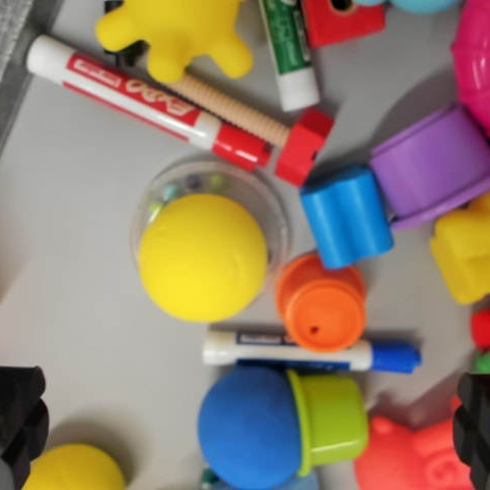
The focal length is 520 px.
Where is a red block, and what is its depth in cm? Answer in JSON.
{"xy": [330, 26], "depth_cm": 22.6}
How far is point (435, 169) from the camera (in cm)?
22.2
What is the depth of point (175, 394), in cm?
31.7
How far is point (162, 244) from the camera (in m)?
0.229
